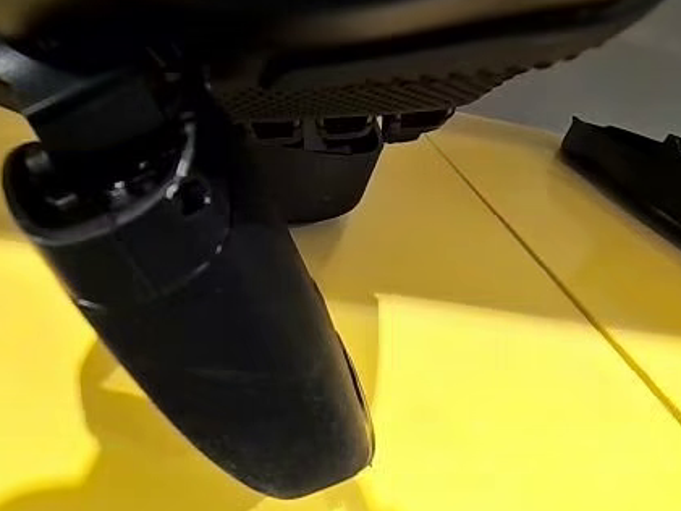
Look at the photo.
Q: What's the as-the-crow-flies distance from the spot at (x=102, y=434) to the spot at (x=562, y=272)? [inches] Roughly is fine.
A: It comes to 8 inches.
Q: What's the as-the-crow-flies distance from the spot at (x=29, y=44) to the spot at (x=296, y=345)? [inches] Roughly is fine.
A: It comes to 2 inches.
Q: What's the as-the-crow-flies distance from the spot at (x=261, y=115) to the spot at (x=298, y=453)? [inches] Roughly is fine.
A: It comes to 2 inches.
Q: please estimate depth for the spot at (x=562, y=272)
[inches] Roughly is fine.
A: Around 10 inches.
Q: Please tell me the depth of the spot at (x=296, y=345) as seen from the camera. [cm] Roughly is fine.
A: About 7 centimetres.
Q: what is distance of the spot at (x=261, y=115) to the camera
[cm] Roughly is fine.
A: Estimated at 7 centimetres.
